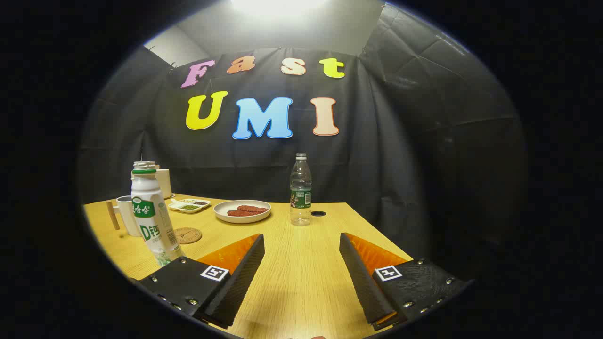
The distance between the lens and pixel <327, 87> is 826 mm.
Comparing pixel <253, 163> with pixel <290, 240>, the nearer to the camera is pixel <290, 240>.
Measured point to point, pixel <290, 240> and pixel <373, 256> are 248 mm apart.
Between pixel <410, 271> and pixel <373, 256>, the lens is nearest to pixel <410, 271>.
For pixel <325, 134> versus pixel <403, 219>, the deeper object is pixel <325, 134>.
